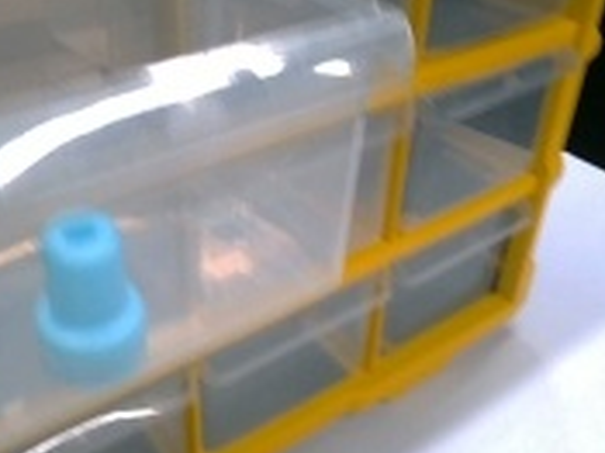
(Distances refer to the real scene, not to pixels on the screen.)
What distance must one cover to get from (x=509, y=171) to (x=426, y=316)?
0.101m

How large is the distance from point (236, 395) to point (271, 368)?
23 mm

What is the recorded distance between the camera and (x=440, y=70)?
13.75 inches

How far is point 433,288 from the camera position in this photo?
45.7 centimetres

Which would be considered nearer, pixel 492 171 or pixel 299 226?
pixel 299 226

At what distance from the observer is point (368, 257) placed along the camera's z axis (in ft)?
1.253

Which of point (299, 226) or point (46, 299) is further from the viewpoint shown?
point (299, 226)

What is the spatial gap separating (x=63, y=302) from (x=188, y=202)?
0.034 metres

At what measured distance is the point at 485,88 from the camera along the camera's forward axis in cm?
37.3

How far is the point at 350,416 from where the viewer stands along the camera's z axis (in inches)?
17.64

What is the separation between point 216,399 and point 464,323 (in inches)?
7.49

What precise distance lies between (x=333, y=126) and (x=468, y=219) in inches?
10.24

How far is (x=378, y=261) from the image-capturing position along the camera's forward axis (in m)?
0.386

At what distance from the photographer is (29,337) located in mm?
158

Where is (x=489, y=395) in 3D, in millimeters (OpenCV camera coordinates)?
(113, 104, 471)

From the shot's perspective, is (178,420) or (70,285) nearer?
(70,285)

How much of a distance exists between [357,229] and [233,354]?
0.087 m

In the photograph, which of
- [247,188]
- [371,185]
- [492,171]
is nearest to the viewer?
[247,188]

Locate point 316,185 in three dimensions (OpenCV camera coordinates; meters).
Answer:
(0.003, -0.010, 0.188)

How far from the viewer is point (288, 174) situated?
0.591 feet

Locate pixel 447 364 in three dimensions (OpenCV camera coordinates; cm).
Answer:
(9.2, 8.8, 48.9)

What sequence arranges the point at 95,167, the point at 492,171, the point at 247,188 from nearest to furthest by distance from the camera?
the point at 95,167 → the point at 247,188 → the point at 492,171

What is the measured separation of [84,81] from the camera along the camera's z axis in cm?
19.9
